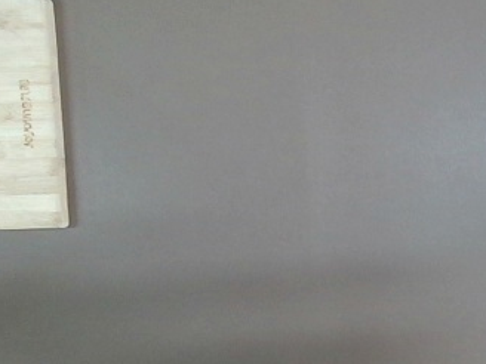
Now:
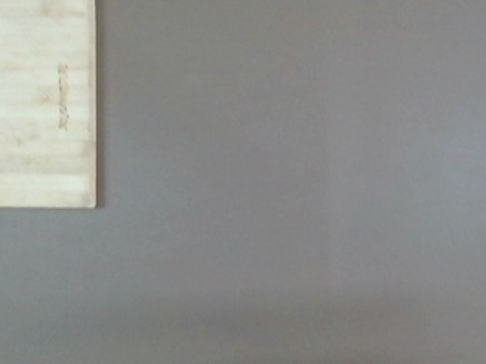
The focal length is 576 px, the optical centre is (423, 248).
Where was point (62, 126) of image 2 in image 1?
[28, 144]
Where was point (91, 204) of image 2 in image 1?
[63, 224]
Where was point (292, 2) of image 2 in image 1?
[261, 3]
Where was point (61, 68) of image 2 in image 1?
[23, 84]
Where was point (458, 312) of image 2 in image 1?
[447, 318]
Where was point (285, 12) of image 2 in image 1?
[253, 15]
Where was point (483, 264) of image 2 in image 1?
[471, 268]
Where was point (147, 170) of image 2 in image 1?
[120, 186]
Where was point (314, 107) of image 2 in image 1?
[290, 113]
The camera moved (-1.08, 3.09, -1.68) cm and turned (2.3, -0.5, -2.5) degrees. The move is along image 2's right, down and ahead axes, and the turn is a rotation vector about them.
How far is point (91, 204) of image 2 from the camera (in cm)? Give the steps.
Match in image 1: (63, 224)
Lens distortion: small
Without the rotation = (63, 224) rotated by (-2.3, 0.5, 2.5) degrees = (71, 232)
Shift in y = 232 - 204 = 28 px
Pixels from centre = 232 - 248 = -16 px
Depth = (focal length · move down - pixels from centre · move ahead) / shift = (576 · 3.09 - (-16) · (-1.68)) / 28 = (1779.84 - 26.88) / 28 = 1752.96 / 28 = 62.6 cm
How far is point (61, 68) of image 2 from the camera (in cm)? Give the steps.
Match in image 1: (23, 84)
Lens distortion: too large to triangulate
Depth by eye ≈ 61.7 cm
